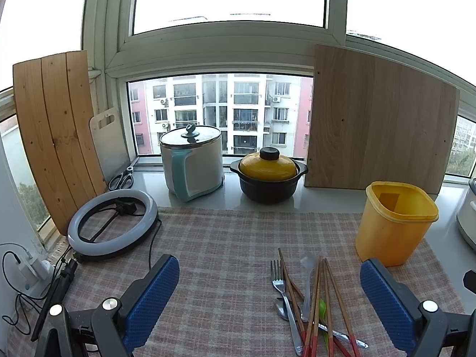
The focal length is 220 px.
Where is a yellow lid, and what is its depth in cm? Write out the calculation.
Position in the image: (265, 165)
Edges: (239, 164), (294, 164)
Size in pixels = 294 - 239 = 55 px
Physical size ~ 13.9 cm
Distance = focal length * physical size / size in pixels = 220 * 13.9 / 55 = 55.6 cm
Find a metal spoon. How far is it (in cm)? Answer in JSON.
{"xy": [279, 305], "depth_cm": 32.1}
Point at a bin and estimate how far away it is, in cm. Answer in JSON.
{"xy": [385, 219], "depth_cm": 32.5}
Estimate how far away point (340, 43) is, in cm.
48.4
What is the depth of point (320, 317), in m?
0.301
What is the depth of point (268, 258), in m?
0.411
